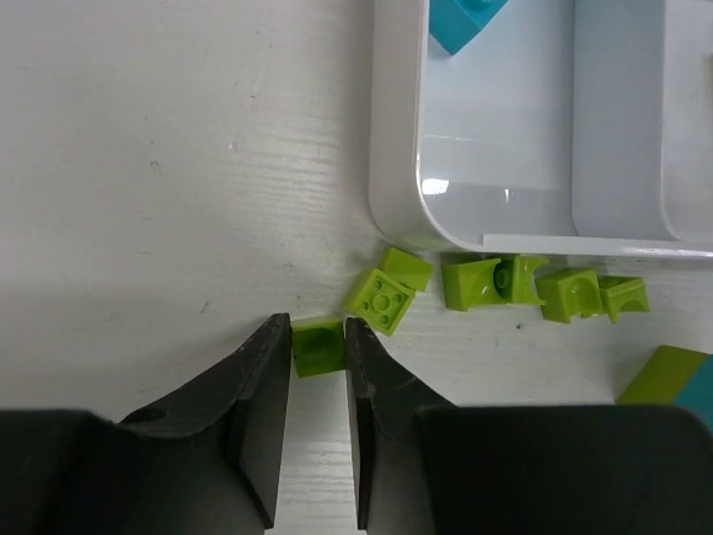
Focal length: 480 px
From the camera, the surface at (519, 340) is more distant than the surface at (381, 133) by 31 mm.
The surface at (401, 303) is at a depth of 156 mm.
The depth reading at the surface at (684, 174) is 189 mm.
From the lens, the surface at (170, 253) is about 145 mm away.
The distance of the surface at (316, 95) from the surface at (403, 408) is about 112 mm.
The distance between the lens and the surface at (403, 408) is 78 mm.
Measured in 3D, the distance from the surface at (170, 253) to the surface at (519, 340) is 124 mm.
